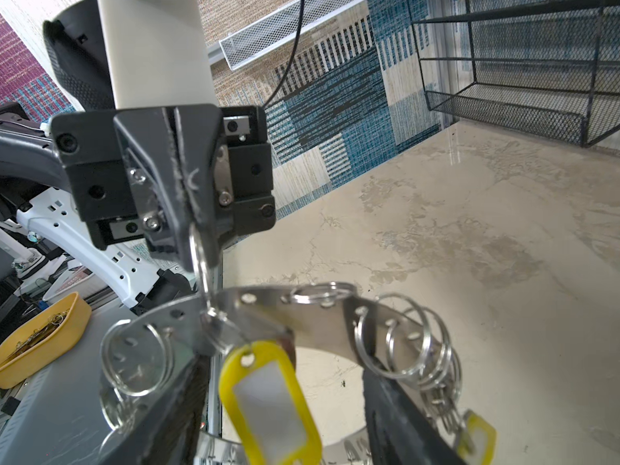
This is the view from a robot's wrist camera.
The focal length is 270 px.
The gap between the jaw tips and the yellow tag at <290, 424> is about 0.025 m.
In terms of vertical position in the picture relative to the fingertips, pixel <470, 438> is further down.
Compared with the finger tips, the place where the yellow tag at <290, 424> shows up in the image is lower.
